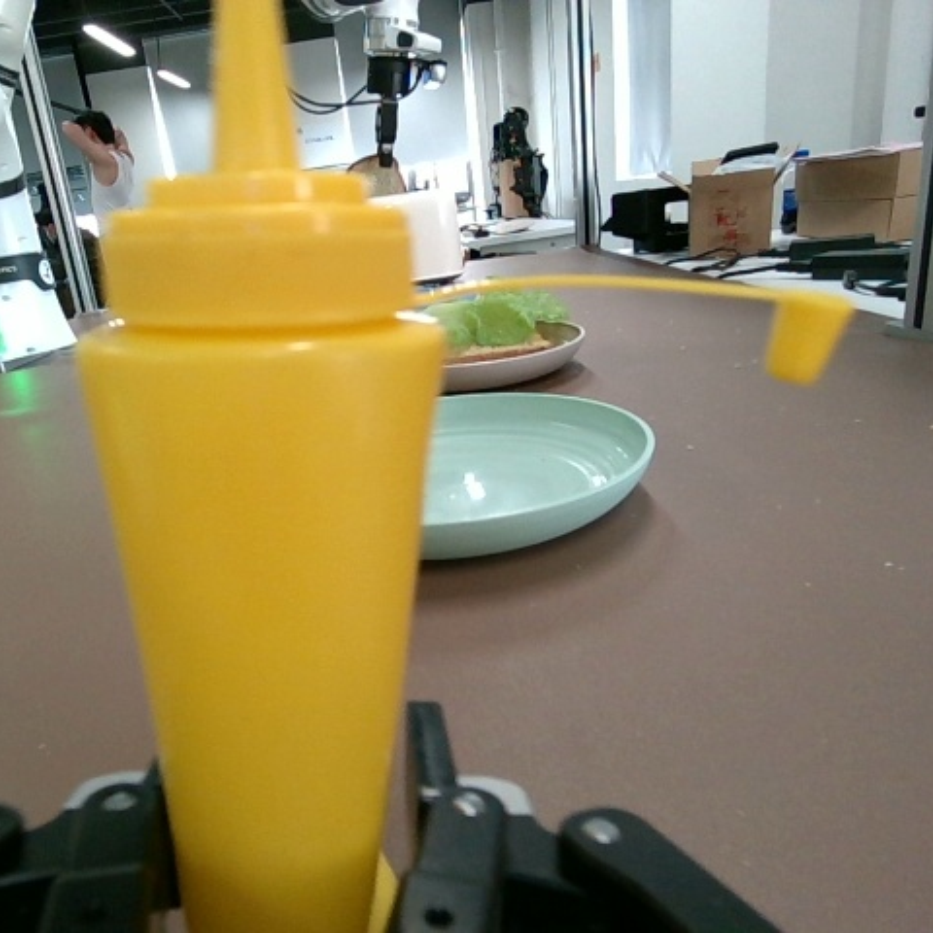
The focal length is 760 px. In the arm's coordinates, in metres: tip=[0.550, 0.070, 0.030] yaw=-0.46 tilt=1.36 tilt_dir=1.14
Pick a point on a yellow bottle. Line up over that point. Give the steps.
Yellow bottle: at (267, 547)
Spot straight below the gripper: (342, 872)
Offset right in the image ≈ 0.010 m (as if seen from straight overhead; perspective puts the point's pixel left of the landing spot)
Offset up in the image ≈ -0.066 m (as if seen from straight overhead; perspective puts the point's pixel above the landing spot)
Image right, in the arm's axes = (cos(yaw), sin(yaw)) = (cos(-0.46), sin(-0.46)) = (0.896, -0.444)
Image up, in the arm's axes = (-sin(yaw), cos(yaw)) = (0.444, 0.896)
Move = offset right × image right + offset up × image up = 0.010 × (0.896, -0.444) + (-0.066) × (0.444, 0.896) = (-0.020, -0.064) m
New position = tip + move = (0.550, 0.070) + (-0.020, -0.064) = (0.530, 0.006) m
Distance to move = √((-0.020)² + (-0.064)²) = 0.067 m
Lined up already (within 0.02 m)? 0.067 ≥ 0.02, so no
